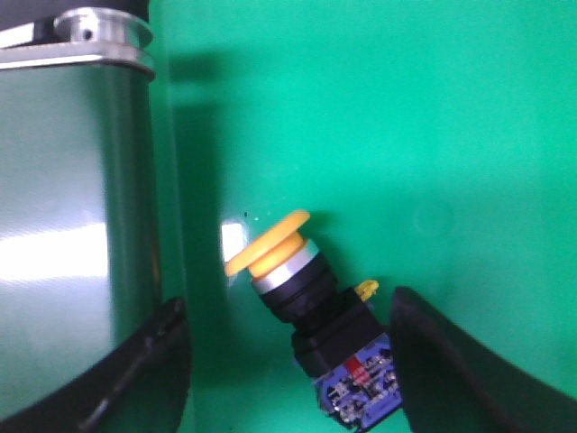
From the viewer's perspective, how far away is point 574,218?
19.0cm

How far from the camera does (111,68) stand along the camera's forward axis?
12.8 centimetres

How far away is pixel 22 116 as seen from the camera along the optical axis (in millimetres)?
126

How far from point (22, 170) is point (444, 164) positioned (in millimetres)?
157

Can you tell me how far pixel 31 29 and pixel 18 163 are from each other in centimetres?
4.1

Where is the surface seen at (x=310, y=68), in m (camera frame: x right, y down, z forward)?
(0.011, -0.060, 0.195)

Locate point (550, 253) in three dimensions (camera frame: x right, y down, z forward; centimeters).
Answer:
(11.2, 2.0, 18.9)

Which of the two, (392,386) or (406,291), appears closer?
(406,291)

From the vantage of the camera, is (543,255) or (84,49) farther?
(543,255)

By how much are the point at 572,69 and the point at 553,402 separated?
17.7cm

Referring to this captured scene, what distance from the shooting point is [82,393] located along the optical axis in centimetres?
7.2

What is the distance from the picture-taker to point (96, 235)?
0.124 meters

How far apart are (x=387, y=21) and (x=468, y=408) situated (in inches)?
6.67

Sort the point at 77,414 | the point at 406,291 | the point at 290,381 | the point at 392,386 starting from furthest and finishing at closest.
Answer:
1. the point at 290,381
2. the point at 392,386
3. the point at 406,291
4. the point at 77,414

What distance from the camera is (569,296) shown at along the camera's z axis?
0.188 meters

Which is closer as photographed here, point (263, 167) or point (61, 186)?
point (61, 186)

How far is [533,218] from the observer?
190 mm

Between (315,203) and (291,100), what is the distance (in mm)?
46

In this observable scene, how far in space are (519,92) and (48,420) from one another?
204mm

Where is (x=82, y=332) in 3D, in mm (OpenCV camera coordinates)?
(-56, 35, 123)

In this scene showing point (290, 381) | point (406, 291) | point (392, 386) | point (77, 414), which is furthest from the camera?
point (290, 381)

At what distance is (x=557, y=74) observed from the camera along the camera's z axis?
194 mm

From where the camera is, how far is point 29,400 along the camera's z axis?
12.2cm
